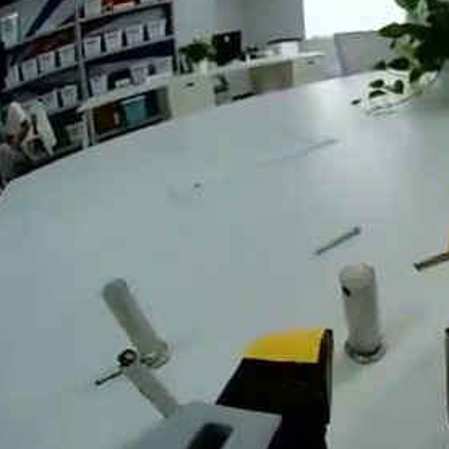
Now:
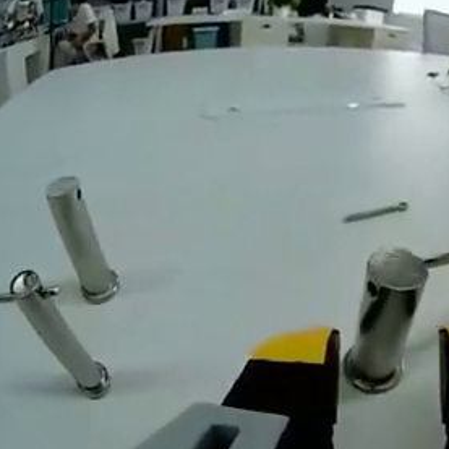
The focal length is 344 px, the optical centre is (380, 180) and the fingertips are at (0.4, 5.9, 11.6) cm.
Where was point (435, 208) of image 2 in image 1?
[387, 223]
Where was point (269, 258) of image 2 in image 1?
[270, 297]
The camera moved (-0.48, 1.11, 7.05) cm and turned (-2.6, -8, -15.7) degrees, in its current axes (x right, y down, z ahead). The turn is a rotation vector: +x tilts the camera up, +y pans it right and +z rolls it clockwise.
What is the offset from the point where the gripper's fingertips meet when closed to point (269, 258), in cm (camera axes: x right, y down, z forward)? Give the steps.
Match in image 1: (270, 297)
Lens distortion: too large to triangulate
Depth ~ 18.8 cm
Right of the camera ~ -6.4 cm
Down from the camera ~ 4.5 cm
From the fingertips = (right, down, depth) - fingertips = (-6.4, 4.5, 18.8) - (0.4, 5.9, 11.6) = (-6.8, -1.4, 7.2) cm
Between the fingers? no
